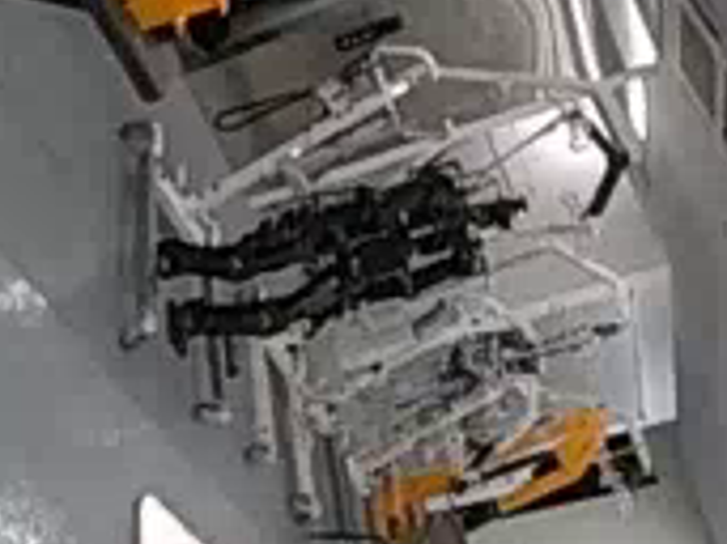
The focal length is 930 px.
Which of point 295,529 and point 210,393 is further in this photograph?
point 295,529

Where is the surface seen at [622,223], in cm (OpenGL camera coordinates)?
(183.3, 34.9, -709.6)

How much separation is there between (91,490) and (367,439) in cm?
320.3

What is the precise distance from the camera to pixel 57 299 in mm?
2699

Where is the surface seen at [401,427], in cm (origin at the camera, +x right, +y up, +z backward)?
(20.1, -92.0, -553.7)

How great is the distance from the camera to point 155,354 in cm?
335.0

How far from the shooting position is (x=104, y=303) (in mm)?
3027

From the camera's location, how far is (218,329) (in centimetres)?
349.7

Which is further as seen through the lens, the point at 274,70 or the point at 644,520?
the point at 644,520

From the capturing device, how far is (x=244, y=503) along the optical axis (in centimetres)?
381.7

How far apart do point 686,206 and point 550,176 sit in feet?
5.62

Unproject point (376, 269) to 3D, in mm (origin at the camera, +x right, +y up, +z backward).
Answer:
(31, 5, -3447)

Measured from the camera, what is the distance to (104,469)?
2.65 m

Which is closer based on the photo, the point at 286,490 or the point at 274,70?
the point at 286,490

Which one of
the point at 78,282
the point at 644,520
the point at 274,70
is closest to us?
the point at 78,282

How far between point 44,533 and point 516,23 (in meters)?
4.37

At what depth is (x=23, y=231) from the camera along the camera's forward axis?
8.516ft

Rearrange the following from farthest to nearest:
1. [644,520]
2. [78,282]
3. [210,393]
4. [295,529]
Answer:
1. [644,520]
2. [295,529]
3. [210,393]
4. [78,282]

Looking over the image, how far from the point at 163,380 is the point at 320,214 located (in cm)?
84.4

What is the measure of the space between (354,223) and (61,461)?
4.332 ft

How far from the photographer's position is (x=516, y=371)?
424.4 cm

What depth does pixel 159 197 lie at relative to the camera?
360.5 cm

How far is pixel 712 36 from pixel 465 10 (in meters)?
1.31
